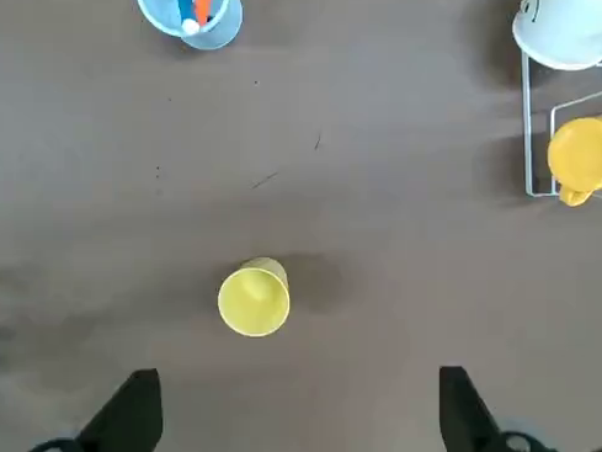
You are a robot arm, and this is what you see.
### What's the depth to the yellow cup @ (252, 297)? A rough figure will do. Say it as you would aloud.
twenty-three inches

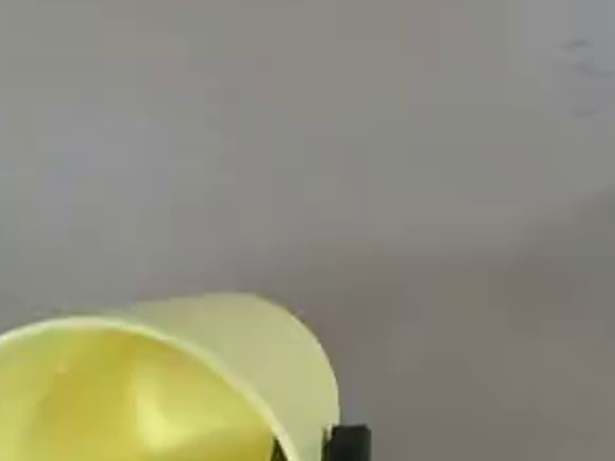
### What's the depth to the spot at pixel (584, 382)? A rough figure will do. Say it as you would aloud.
fourteen inches

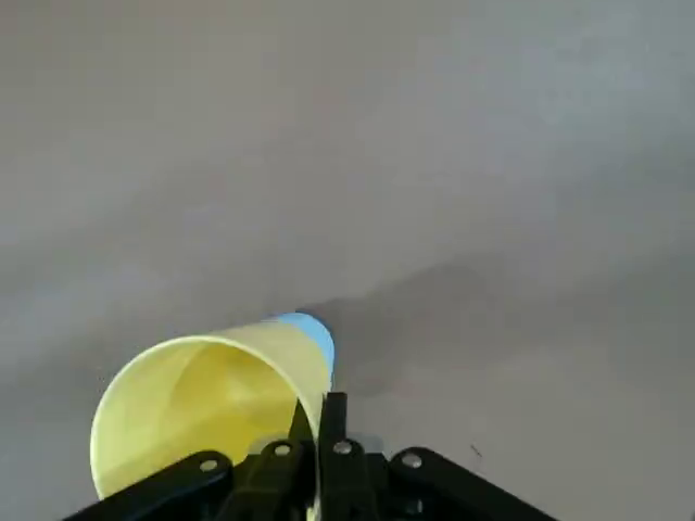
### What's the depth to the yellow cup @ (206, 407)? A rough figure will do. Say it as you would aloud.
seven inches

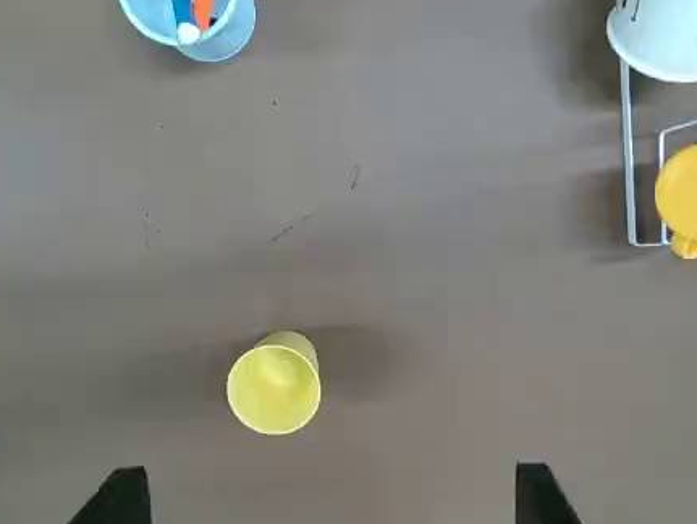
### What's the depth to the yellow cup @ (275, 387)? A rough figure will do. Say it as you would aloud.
twenty-three inches

